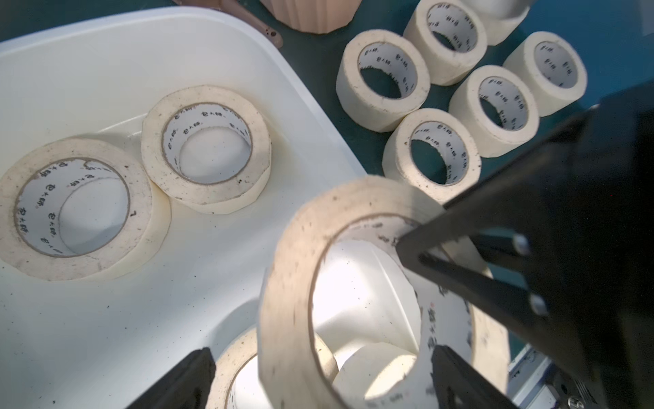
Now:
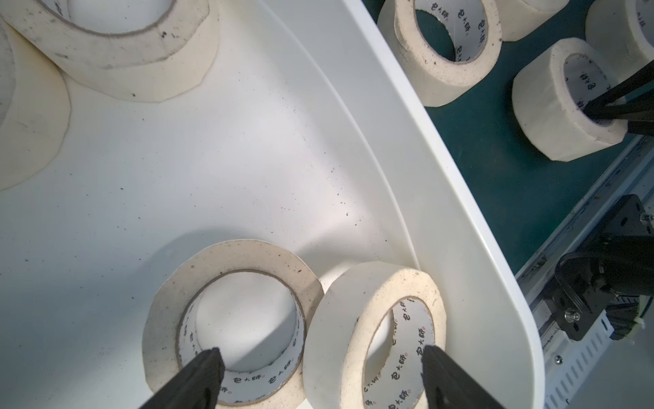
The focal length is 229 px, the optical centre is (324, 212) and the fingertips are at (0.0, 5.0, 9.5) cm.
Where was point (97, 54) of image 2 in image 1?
[199, 195]
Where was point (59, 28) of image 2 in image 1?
[179, 182]
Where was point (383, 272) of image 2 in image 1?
[385, 357]
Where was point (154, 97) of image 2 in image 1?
[225, 212]
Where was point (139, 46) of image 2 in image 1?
[224, 189]
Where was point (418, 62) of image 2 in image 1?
[414, 185]
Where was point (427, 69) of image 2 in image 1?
[421, 190]
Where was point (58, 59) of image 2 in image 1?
[175, 199]
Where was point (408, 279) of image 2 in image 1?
[405, 364]
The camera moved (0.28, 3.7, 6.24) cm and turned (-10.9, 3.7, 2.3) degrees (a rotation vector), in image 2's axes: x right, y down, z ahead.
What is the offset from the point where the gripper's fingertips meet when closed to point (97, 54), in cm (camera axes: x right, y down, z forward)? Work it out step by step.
Same point in image 1: (199, 195)
Lens distortion: small
With the camera's turn undone = (199, 195) rotated by (10.9, -3.7, -2.3) degrees = (173, 154)
Disparity in y = 154 - 54 = 100 px
Pixels from centre = 154 - 212 = -58 px
Depth = (focal length * move down - pixels from centre * move ahead) / disparity = (229 * 3.7 - (-58) * 6.24) / 100 = (847.3 - (-361.92)) / 100 = 1209.22 / 100 = 12.1 cm
Right of the camera ≈ -12.0 cm
Down from the camera ≈ -7.9 cm
Offset = (right, down, depth) - fingertips = (-12.0, -7.9, 12.1) - (0.0, 5.0, 9.5) = (-12.0, -12.9, 2.6) cm
Between the fingers? no
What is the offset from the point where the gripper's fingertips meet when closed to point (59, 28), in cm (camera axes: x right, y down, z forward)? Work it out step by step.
Same point in image 1: (179, 182)
Lens distortion: small
With the camera's turn undone = (179, 182) rotated by (10.9, -3.7, -2.3) degrees = (148, 140)
Disparity in y = 140 - 28 = 112 px
Pixels from centre = 140 - 212 = -72 px
Depth = (focal length * move down - pixels from centre * move ahead) / disparity = (229 * 3.7 - (-72) * 6.24) / 112 = (847.3 - (-449.28)) / 112 = 1296.58 / 112 = 11.6 cm
Right of the camera ≈ -13.4 cm
Down from the camera ≈ -8.8 cm
Offset = (right, down, depth) - fingertips = (-13.4, -8.8, 11.6) - (0.0, 5.0, 9.5) = (-13.4, -13.8, 2.1) cm
Between the fingers? no
